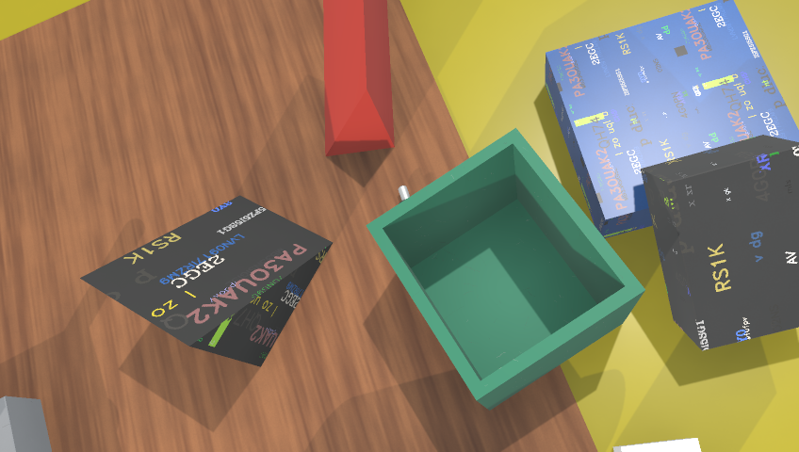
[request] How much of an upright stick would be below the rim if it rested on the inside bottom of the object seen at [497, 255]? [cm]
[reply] 8
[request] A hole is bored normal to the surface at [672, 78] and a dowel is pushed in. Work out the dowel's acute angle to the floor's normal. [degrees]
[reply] 0
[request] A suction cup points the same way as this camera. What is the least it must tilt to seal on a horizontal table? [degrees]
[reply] 22
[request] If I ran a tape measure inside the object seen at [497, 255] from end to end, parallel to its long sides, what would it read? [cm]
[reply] 8
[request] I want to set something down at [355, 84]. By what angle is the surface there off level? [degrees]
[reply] 58
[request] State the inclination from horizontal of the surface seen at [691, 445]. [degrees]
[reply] 0
